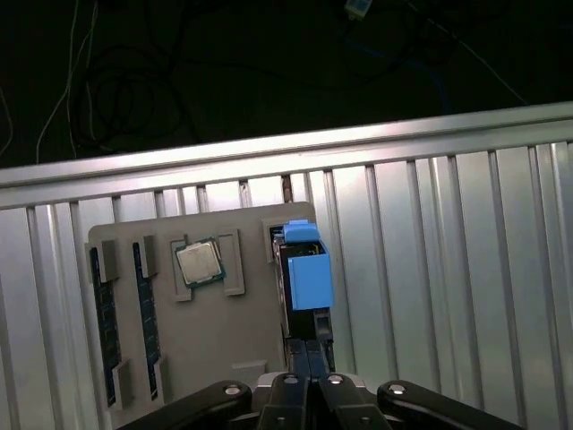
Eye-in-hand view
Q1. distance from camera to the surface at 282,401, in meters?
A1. That's 0.096 meters.

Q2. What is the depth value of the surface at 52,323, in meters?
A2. Depth: 0.327 meters.

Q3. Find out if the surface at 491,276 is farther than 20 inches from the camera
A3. No

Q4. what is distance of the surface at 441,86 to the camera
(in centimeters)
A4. Roughly 111.3 centimeters from the viewpoint.

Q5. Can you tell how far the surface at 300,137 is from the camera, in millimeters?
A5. It's roughly 331 millimeters from the lens.

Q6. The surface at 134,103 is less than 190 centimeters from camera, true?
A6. Yes

